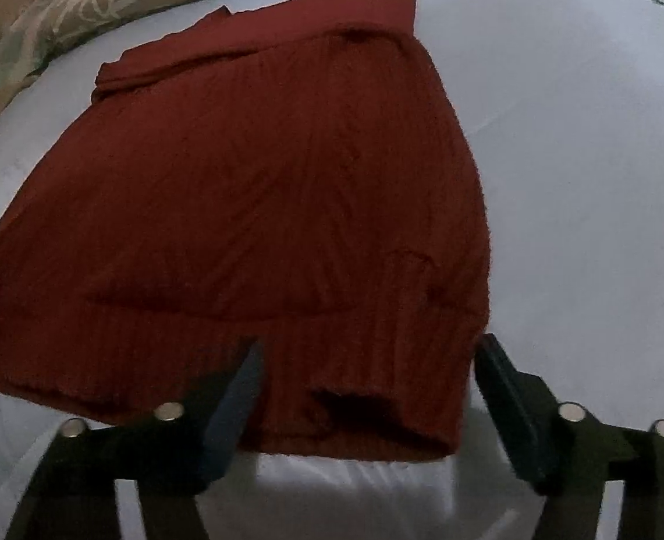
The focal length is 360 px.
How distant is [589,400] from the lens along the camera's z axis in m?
0.116

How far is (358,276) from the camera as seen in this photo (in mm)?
149

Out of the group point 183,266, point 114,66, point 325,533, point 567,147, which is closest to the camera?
point 325,533

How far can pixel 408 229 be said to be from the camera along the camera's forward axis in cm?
15.2

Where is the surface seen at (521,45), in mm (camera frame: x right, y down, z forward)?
(190, -230, 278)

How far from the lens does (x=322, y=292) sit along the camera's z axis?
0.148 meters

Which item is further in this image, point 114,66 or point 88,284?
point 114,66

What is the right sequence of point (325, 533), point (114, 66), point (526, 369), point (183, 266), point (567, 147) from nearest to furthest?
point (325, 533) → point (526, 369) → point (183, 266) → point (567, 147) → point (114, 66)

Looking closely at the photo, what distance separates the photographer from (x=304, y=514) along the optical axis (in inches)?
4.44

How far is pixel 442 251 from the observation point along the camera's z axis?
13.9 cm

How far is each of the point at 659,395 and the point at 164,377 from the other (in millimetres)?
223

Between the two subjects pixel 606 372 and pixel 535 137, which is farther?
pixel 535 137

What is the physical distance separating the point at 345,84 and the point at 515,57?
0.176 m

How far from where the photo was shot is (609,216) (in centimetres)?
16.1

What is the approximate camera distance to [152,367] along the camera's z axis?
142mm

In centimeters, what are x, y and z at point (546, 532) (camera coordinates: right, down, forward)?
(3.4, 4.5, 4.0)

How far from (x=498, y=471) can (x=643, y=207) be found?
182mm

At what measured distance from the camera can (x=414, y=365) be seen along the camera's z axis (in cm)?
11.5

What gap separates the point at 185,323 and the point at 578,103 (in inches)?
12.55

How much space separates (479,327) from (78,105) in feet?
1.873

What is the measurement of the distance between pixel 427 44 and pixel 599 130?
185 mm

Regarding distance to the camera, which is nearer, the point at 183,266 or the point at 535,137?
the point at 183,266

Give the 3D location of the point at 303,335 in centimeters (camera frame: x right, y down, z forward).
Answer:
(-1.1, 2.6, 14.1)
